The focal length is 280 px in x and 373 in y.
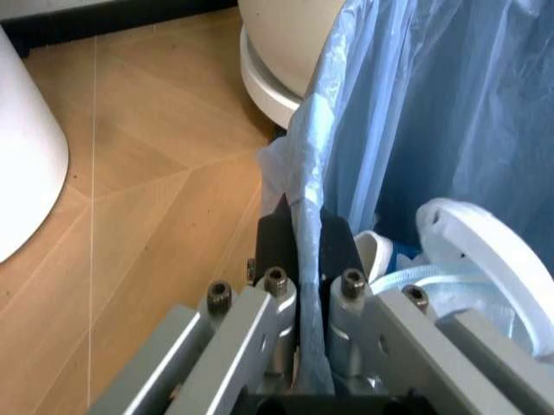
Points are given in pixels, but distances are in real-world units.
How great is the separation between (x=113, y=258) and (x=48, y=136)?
0.726 ft

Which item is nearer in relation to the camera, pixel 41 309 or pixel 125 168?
pixel 41 309

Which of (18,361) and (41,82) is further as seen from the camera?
(41,82)

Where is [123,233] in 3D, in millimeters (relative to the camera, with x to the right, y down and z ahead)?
(-286, 37, 532)

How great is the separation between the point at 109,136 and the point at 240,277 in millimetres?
399

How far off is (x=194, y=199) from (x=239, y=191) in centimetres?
9.1

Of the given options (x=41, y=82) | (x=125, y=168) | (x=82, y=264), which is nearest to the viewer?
(x=82, y=264)

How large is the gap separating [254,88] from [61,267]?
437mm

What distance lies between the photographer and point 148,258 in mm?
513

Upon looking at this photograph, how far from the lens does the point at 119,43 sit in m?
0.779

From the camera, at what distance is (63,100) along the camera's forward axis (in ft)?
2.225

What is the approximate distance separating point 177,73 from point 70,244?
0.399 meters

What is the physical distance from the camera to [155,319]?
46.6cm

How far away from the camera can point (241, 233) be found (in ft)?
1.771

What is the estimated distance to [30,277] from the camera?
0.490m

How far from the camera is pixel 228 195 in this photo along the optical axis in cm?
57.5

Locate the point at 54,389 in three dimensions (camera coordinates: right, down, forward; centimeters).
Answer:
(-32.9, 20.5, 41.9)

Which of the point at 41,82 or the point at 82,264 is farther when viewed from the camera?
the point at 41,82

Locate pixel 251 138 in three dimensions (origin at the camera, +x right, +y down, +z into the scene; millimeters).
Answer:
(-52, -117, 642)

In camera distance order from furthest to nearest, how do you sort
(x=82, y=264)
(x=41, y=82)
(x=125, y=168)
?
1. (x=41, y=82)
2. (x=125, y=168)
3. (x=82, y=264)

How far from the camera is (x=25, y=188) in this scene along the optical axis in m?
0.487

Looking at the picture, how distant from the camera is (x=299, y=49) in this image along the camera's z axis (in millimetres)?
454

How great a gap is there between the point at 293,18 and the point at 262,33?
2.98 inches
